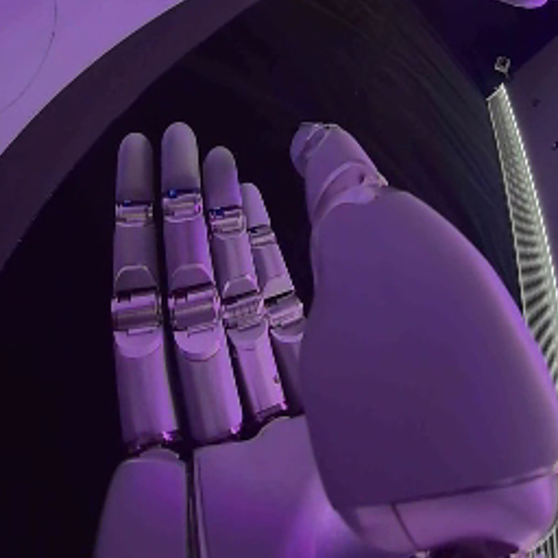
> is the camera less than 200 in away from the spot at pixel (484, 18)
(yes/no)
Yes
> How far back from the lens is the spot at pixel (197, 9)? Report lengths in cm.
28.2 cm.
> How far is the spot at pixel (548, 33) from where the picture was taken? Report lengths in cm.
Somewhere near 157.0 cm.
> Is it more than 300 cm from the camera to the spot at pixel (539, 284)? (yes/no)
No
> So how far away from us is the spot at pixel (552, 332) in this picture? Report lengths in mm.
1232 mm.
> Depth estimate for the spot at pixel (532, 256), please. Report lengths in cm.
149.7 cm.
